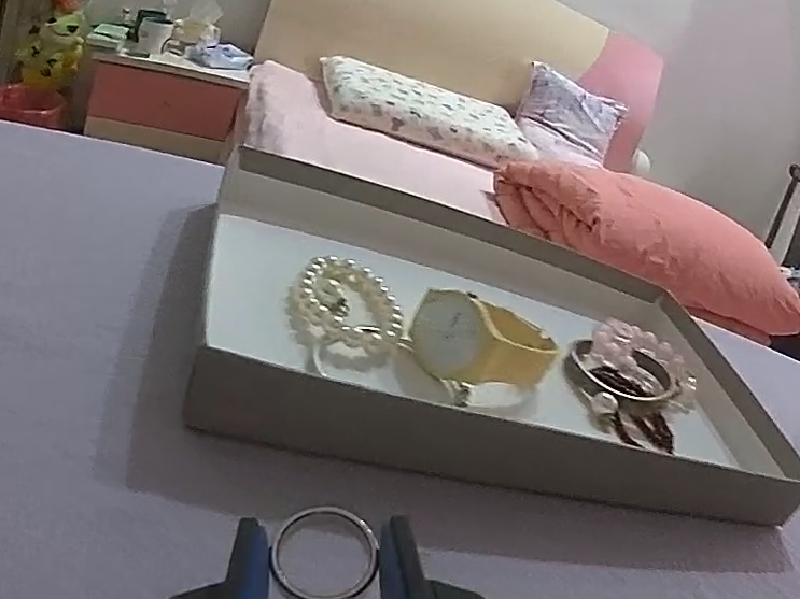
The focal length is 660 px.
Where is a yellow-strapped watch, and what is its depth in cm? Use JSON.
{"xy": [467, 339], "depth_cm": 28.3}
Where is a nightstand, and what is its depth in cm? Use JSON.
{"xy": [151, 100], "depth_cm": 175.2}
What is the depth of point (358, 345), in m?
0.288
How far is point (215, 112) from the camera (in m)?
1.797
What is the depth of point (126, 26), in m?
1.810
